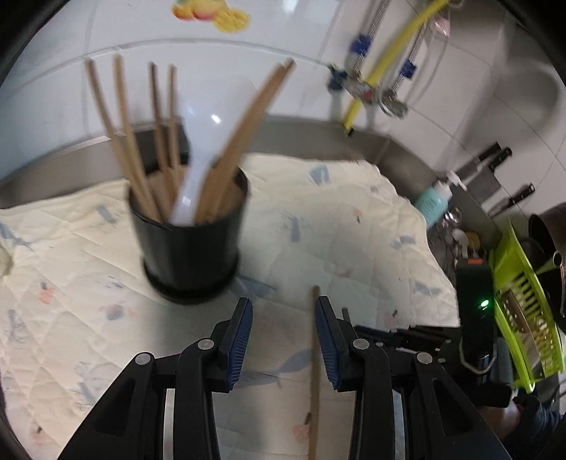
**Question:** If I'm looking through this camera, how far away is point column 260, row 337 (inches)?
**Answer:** Roughly 8.0 in.

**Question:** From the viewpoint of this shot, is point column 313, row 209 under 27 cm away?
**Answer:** No.

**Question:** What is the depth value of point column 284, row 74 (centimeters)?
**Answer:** Roughly 15.9 cm.

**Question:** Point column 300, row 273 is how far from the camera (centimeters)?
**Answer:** Roughly 26.7 cm.

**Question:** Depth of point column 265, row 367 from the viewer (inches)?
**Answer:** Roughly 7.3 in.

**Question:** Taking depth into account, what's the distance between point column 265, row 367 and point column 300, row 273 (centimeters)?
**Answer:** Roughly 12.2 cm.

